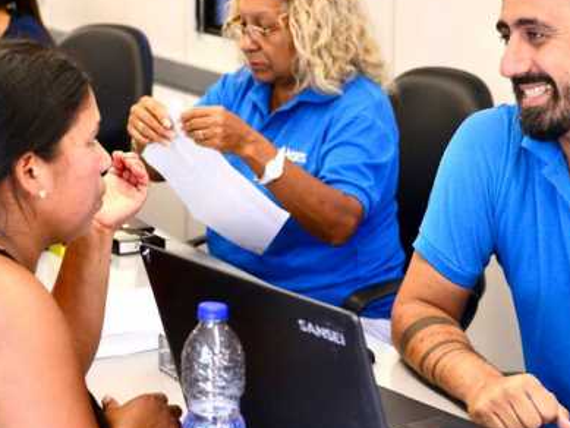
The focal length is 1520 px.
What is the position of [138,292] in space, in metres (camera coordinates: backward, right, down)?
(-2.59, -0.25, 0.13)

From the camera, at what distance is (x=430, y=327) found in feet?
7.44

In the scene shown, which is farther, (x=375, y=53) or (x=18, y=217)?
(x=375, y=53)

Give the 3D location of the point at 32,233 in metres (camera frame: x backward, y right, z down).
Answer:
(-1.79, -0.30, 0.02)

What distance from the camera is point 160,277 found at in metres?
1.93

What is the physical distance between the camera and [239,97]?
3284mm

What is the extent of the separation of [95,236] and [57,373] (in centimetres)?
54

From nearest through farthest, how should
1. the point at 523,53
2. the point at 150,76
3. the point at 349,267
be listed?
the point at 523,53, the point at 349,267, the point at 150,76

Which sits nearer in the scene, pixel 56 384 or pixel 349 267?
pixel 56 384

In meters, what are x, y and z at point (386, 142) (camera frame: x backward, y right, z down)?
(-3.03, 0.20, -0.14)

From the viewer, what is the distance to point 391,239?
3118 millimetres

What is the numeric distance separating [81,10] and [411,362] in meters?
3.88

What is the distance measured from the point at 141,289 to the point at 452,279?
557mm

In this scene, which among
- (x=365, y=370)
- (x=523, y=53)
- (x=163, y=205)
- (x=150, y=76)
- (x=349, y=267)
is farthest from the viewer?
(x=163, y=205)

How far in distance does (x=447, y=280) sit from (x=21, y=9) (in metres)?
2.63

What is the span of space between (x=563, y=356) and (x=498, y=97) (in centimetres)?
133

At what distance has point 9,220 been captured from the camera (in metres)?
1.76

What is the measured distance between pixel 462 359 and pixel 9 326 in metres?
0.77

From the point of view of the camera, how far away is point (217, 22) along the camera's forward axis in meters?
4.91

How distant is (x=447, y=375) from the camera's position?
213cm

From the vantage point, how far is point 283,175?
2.87 m

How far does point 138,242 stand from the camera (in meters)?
2.89
